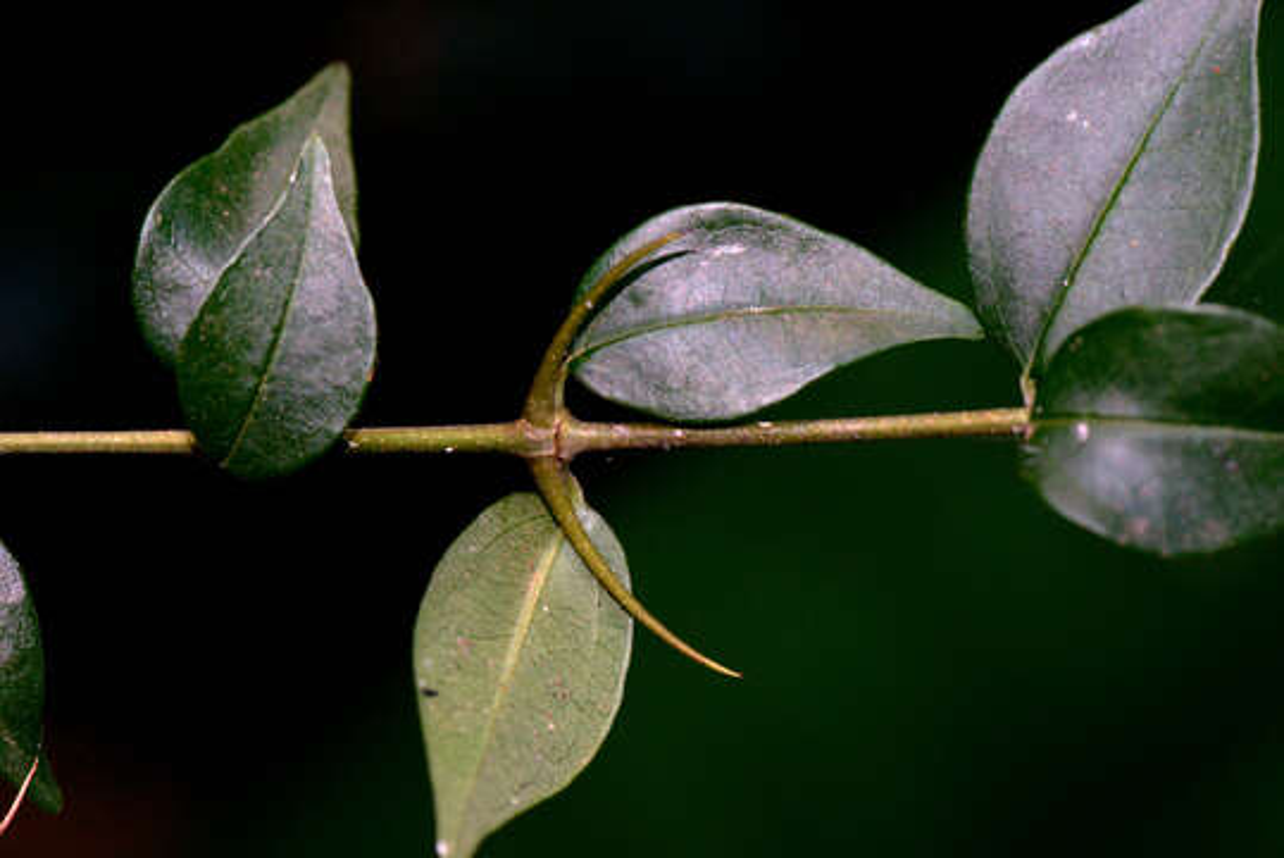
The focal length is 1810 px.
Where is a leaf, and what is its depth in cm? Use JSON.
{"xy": [744, 313], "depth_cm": 18.5}
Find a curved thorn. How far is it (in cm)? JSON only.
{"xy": [599, 563], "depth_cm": 18.5}
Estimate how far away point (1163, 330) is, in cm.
17.0
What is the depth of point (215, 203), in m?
0.194
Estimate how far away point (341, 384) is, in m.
0.181
